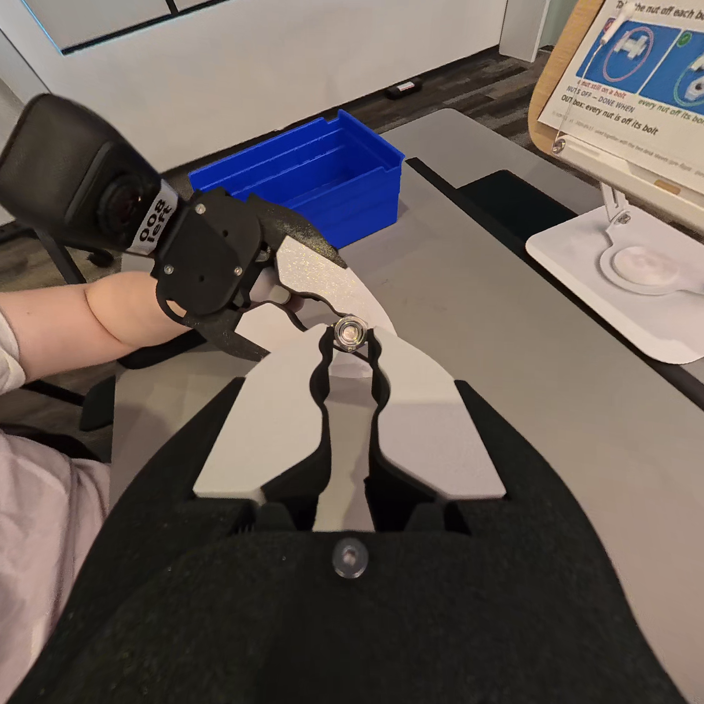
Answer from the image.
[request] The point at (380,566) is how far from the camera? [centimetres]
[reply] The z-distance from the camera to the point at (380,566) is 5 cm.
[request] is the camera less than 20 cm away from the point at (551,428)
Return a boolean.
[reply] False
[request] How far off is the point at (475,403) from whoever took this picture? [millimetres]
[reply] From the lens, the point at (475,403) is about 85 mm away.
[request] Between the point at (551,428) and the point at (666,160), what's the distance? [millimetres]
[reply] The distance of the point at (551,428) from the point at (666,160) is about 238 mm.
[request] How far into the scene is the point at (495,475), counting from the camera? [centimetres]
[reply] Measured from the camera, the point at (495,475) is 7 cm away.
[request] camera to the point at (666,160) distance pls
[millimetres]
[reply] The point at (666,160) lies at roughly 232 mm from the camera.
